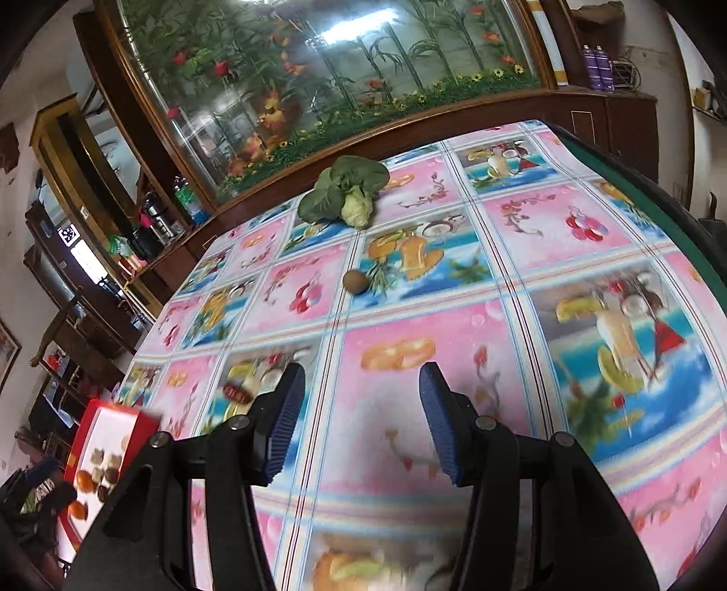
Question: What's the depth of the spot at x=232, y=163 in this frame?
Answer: Maybe 116.7 centimetres.

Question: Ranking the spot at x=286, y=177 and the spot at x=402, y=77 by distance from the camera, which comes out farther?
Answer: Looks like the spot at x=286, y=177.

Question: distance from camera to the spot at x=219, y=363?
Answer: About 26.6 centimetres from the camera.

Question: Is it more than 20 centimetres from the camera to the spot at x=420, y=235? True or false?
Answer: true

